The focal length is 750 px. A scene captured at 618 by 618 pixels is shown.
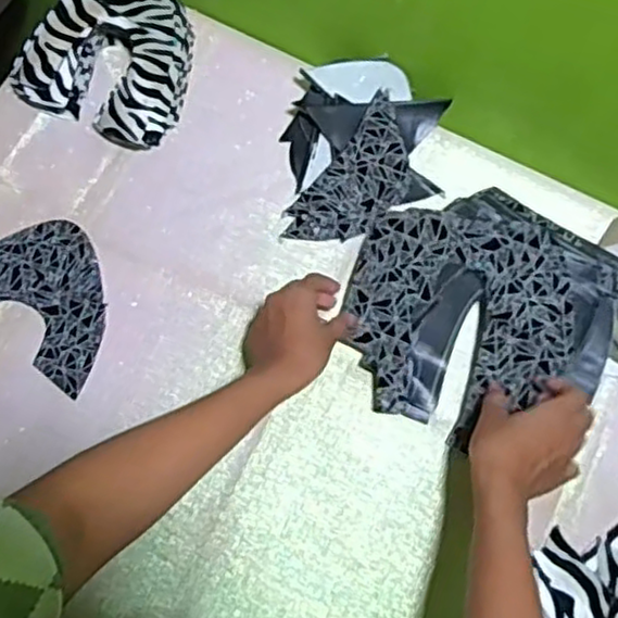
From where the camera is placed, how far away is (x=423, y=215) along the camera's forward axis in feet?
2.363

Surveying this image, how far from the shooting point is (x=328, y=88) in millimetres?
764

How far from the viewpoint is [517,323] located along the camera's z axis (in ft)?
2.318

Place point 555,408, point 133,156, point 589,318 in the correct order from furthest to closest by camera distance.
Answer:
point 133,156
point 589,318
point 555,408

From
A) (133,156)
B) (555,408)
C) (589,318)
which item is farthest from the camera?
(133,156)

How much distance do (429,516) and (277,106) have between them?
438 mm

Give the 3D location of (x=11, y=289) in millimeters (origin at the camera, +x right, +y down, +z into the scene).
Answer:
(-299, -19, 727)

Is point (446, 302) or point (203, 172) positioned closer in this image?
point (446, 302)

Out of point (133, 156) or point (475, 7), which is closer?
point (475, 7)

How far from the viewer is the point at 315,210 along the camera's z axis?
0.749 m

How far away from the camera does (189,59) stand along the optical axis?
0.795 m

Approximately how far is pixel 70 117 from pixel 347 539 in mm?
511

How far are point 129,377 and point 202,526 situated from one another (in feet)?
0.503

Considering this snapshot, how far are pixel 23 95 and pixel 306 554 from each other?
0.539 meters

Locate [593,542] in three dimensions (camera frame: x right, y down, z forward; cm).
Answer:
(25.0, 20.5, 70.4)

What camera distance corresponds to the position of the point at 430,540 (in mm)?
694

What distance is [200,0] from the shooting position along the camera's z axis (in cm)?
82.0

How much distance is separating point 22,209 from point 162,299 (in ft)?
0.594

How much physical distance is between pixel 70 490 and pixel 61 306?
13.27 inches

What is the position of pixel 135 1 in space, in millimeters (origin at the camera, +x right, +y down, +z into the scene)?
(-182, -322, 748)

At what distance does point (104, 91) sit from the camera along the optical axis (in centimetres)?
78.8

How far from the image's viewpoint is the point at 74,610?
65.4 cm

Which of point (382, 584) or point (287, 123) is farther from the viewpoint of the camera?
point (287, 123)
